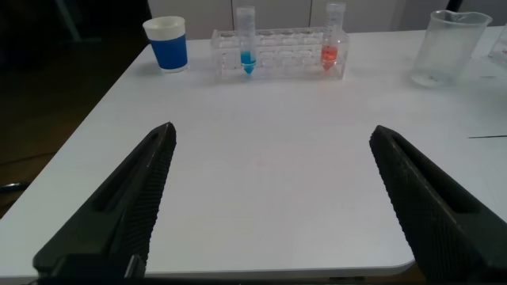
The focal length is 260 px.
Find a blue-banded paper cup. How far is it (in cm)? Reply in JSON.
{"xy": [164, 28], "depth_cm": 45.7}
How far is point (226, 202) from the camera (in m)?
0.27
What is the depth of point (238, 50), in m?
0.45
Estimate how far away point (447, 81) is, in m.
0.43
